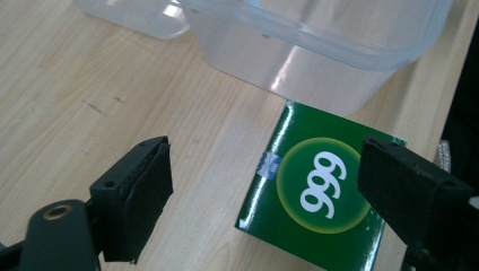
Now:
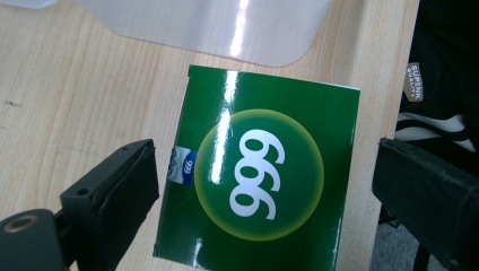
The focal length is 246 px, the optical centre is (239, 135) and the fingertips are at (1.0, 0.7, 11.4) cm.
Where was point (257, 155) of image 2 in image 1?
[325, 170]
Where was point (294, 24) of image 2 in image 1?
[350, 88]
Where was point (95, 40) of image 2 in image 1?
[193, 67]
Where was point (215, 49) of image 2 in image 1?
[285, 93]
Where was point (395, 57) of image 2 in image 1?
[431, 129]
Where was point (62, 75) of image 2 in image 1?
[162, 87]
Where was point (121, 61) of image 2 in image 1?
[209, 86]
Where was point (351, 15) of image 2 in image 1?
[398, 90]
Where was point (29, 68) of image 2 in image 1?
[139, 77]
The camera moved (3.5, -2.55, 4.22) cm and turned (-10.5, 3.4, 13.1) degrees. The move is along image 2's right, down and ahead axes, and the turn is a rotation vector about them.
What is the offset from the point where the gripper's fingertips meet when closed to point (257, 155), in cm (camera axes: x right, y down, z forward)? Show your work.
Same point in image 1: (325, 170)
Lens distortion: small
Without the rotation = (325, 170) rotated by (10.5, -3.4, -13.1) degrees = (309, 107)
Parallax in x = 309 - 257 = 52 px
Pixels from centre = 309 - 239 = 70 px
Depth = (focal length × move right - pixels from centre × move ahead) / parallax = (246 × 3.5 - 70 × 4.22) / 52 = (861 - 295.4) / 52 = 565.6 / 52 = 10.9 cm
Right of the camera = (x - centre x) × depth / focal length = (257 - 239) × 10.9 / 246 = 0.8 cm
Down from the camera = (y - centre y) × depth / focal length = (155 - 135) × 10.9 / 246 = 0.9 cm
Offset = (right, down, depth) - fingertips = (0.8, 0.9, 10.9) - (1.0, 0.7, 11.4) = (-0.2, 0.2, -0.5) cm
Is that point where the fingertips would close? yes
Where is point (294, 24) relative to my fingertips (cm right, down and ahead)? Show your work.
Same point in image 1: (350, 88)
Lens distortion: small
Without the rotation = (350, 88) rotated by (10.5, -3.4, -13.1) degrees = (320, 17)
Parallax in x = 320 - 294 = 26 px
Pixels from centre = 320 - 239 = 81 px
Depth = (focal length × move right - pixels from centre × move ahead) / parallax = (246 × 3.5 - 81 × 4.22) / 26 = (861 - 341.82) / 26 = 519.18 / 26 = 20.0 cm
Right of the camera = (x - centre x) × depth / focal length = (294 - 239) × 20.0 / 246 = 4.5 cm
Down from the camera = (y - centre y) × depth / focal length = (24 - 135) × 20.0 / 246 = -9.0 cm
Offset = (right, down, depth) - fingertips = (4.5, -9.0, 20.0) - (1.0, 0.7, 11.4) = (3.5, -9.7, 8.6) cm
Is that point where the fingertips would close? no
